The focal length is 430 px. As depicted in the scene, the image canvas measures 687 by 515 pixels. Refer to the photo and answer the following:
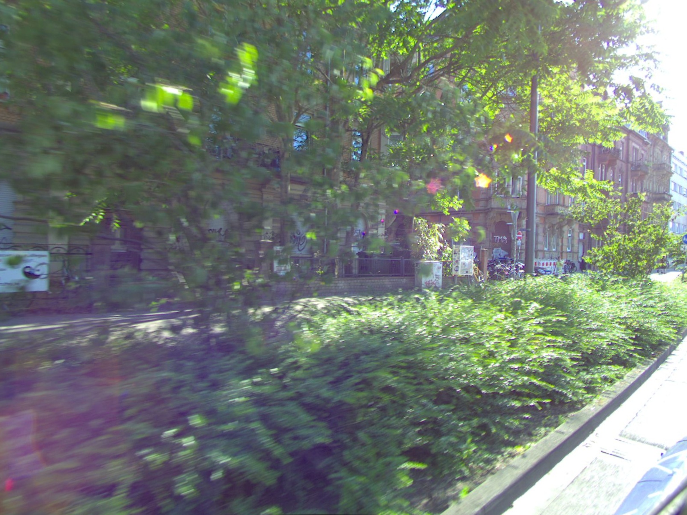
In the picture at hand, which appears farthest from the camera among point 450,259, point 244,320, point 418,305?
point 450,259

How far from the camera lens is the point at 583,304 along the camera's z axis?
632 centimetres

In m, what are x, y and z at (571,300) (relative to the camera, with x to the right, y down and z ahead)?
(3.48, 0.63, 6.73)

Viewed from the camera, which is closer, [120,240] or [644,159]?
[120,240]

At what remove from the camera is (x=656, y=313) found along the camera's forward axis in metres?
7.29

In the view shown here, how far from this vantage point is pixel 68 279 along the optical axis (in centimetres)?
306

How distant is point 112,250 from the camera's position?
223cm

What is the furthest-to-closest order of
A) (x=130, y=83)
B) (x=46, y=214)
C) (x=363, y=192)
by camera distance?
(x=363, y=192) → (x=46, y=214) → (x=130, y=83)

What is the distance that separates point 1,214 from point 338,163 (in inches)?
415

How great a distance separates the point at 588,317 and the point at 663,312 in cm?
310

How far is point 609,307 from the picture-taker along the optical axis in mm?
6574

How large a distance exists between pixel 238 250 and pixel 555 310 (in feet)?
14.2

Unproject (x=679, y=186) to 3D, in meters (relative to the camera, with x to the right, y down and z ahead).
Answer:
(51.71, -10.50, 68.22)

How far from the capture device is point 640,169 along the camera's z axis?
50.7 meters

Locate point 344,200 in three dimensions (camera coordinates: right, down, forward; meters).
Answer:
(0.01, -0.45, 3.47)

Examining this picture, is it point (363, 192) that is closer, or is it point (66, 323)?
point (363, 192)

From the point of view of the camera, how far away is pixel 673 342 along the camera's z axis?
283 inches

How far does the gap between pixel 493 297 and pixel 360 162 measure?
2.89m

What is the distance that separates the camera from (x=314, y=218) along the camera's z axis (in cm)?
305

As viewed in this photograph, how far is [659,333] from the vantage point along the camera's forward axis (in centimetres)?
680

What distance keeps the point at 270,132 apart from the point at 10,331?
19.1 feet

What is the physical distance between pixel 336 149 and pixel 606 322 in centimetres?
513

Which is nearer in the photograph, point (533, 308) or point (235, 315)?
point (533, 308)
